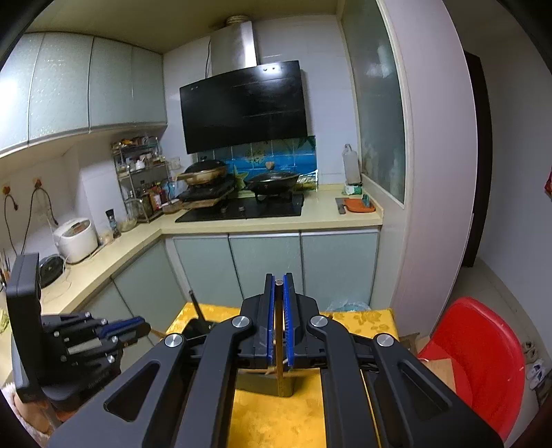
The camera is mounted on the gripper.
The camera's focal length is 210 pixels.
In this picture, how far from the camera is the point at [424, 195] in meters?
0.569 m

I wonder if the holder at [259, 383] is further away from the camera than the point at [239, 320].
Yes

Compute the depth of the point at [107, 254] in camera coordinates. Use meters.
0.853 m

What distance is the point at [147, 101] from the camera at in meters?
1.121 m

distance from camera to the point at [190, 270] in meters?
1.212 m

